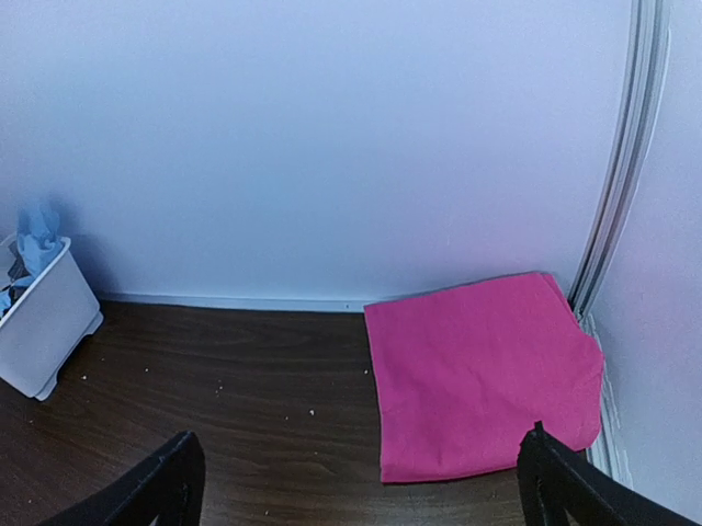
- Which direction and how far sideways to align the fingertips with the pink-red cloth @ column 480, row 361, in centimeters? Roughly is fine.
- 14 centimeters right
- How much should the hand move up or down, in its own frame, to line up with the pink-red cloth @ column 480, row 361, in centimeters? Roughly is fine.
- 18 centimeters down
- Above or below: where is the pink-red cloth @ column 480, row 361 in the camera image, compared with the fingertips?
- above
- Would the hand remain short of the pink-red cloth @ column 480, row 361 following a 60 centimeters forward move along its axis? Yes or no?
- no
